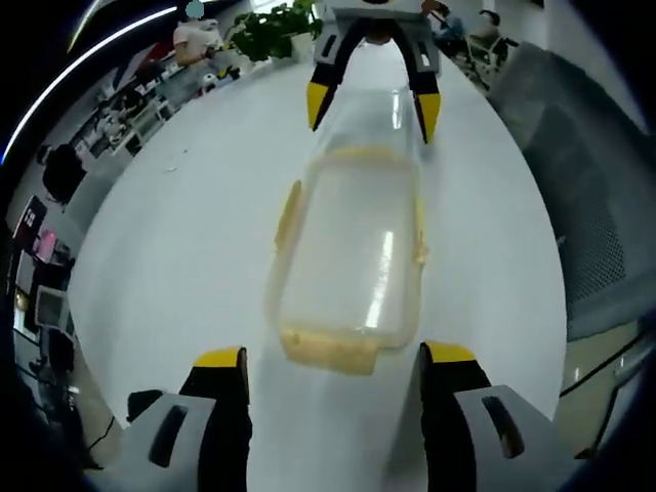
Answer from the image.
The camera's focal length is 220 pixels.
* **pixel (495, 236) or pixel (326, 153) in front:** Pixel (495, 236)
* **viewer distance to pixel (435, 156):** 20.3 cm
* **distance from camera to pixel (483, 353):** 11.0 cm
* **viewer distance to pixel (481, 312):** 12.4 cm
